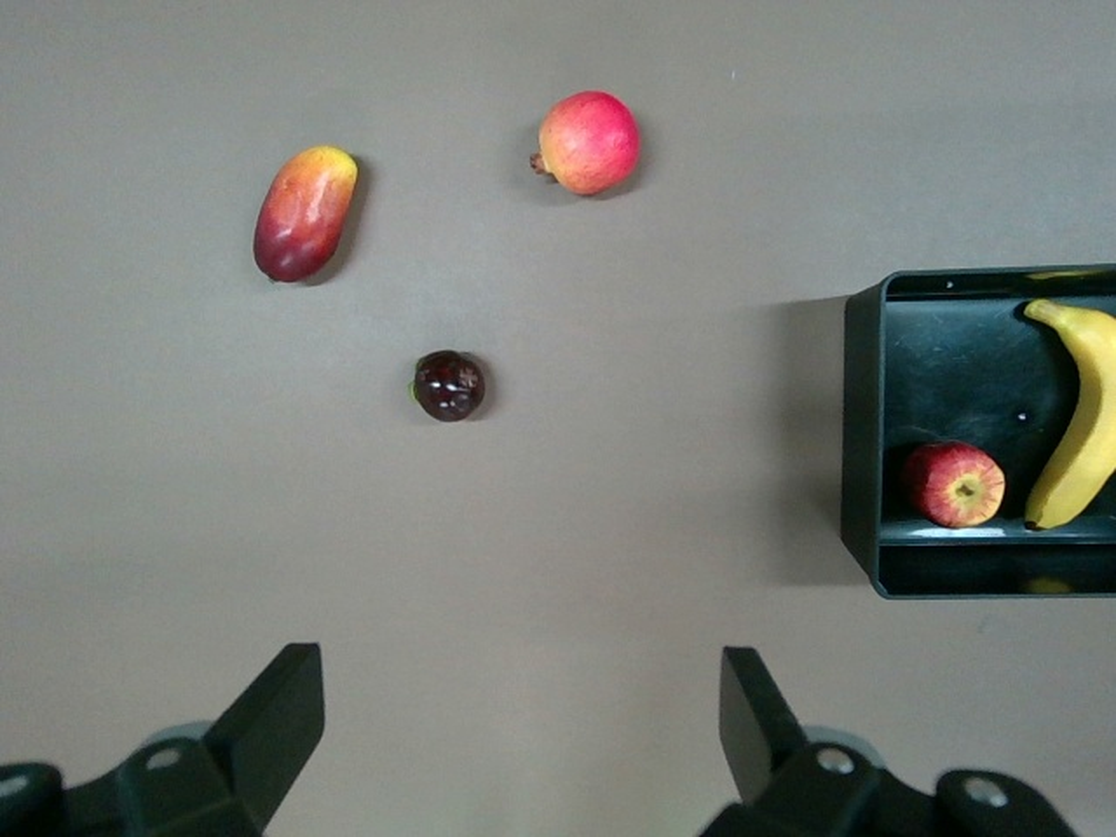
If the camera swivels sideways, in which direction, right or left, is the banana lost before it is ever centred?
Left
In a copy of this image mirrored top-to-bottom, is the pinkish-red fruit at <590, 131> to the left or right of the apple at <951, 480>?
Left
To move the view from the apple over to the pinkish-red fruit at <590, 131>, should the frame pan right or left?
Left
